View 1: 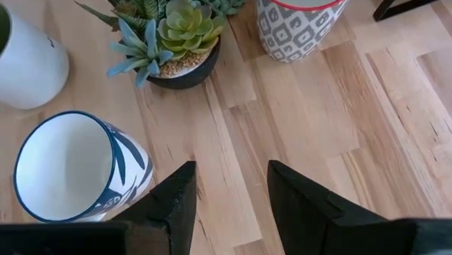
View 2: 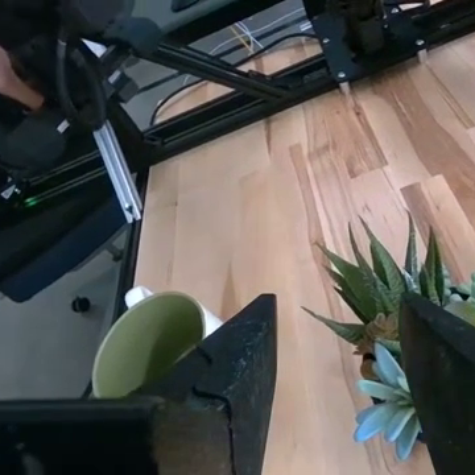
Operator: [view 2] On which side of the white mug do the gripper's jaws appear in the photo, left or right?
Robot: right
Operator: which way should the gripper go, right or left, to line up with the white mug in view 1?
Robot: left
